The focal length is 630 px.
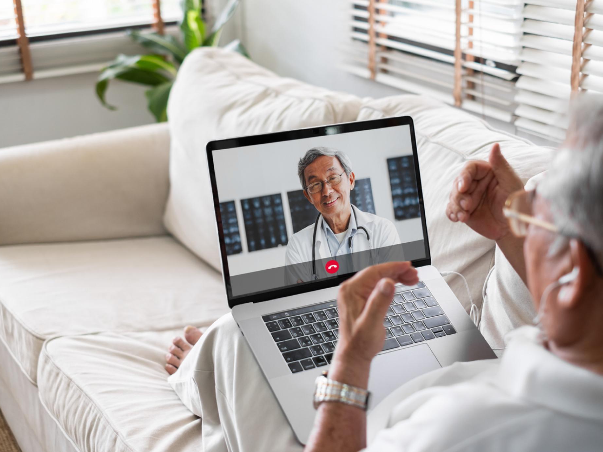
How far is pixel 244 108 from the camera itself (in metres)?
1.71

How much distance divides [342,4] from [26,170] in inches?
46.7

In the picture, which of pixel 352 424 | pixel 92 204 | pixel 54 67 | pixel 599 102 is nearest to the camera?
pixel 599 102

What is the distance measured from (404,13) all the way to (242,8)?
1.13m

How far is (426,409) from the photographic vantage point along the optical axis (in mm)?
646

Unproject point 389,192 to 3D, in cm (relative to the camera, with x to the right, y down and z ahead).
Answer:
(15, -6, 106)

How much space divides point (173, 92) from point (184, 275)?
63 centimetres

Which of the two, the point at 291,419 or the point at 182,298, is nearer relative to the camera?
the point at 291,419

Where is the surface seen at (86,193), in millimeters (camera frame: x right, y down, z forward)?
(-658, -101, 1913)

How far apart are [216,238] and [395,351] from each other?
0.86 m

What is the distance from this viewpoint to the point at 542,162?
1095 mm

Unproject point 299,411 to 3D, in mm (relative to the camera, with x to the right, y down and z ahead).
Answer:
(-3, 254, 863)

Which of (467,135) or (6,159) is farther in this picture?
(6,159)

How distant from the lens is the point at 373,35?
2068mm

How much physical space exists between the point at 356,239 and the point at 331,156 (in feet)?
0.49

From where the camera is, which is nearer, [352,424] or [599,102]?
[599,102]

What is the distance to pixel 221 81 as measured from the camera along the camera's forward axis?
1869 mm

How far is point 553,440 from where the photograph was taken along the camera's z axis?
58 cm

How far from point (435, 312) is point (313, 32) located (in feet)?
5.45

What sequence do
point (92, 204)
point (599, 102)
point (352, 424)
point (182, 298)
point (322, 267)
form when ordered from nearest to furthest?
point (599, 102) < point (352, 424) < point (322, 267) < point (182, 298) < point (92, 204)

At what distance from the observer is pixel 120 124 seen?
2.84 metres

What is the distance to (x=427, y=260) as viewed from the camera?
107 centimetres

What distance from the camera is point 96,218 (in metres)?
1.93
